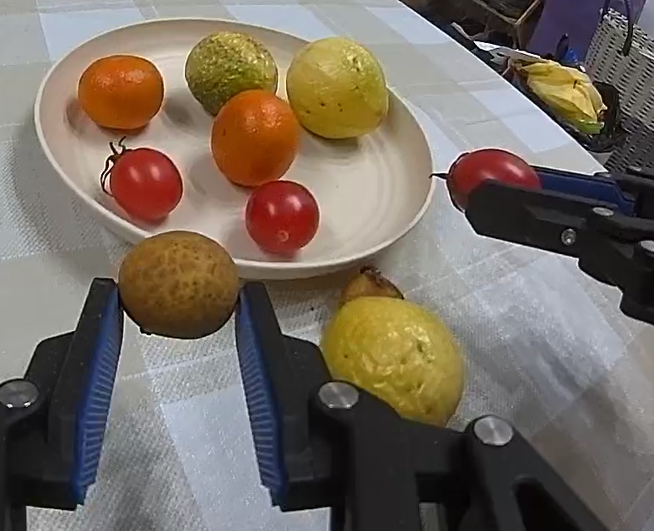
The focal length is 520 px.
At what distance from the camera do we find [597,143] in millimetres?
988

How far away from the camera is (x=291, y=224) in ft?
0.806

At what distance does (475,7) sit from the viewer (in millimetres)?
1771

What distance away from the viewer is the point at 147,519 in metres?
0.167

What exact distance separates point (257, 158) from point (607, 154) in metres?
1.073

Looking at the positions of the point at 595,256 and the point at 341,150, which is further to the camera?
the point at 341,150

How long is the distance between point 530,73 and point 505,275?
2.927 feet

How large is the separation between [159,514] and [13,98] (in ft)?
0.896

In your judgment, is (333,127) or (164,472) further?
(333,127)

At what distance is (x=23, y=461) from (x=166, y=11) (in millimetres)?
452

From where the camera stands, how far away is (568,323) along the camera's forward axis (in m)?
0.307

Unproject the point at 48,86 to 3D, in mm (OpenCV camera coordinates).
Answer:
(-158, -101, 253)

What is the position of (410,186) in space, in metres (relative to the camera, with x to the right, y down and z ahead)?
(0.052, -0.046, 0.314)

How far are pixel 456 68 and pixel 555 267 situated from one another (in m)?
0.271

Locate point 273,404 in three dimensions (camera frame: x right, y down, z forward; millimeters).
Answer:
(-8, 24, 87)

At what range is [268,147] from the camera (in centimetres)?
26.2

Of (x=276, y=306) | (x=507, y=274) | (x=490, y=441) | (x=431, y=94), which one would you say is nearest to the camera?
(x=490, y=441)

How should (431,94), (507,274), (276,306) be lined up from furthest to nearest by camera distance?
(431,94) → (507,274) → (276,306)

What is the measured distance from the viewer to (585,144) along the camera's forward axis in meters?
0.998

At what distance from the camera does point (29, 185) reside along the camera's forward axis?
9.57 inches

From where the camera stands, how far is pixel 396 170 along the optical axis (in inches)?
13.02

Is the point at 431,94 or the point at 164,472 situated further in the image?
the point at 431,94

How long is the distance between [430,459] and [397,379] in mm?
101
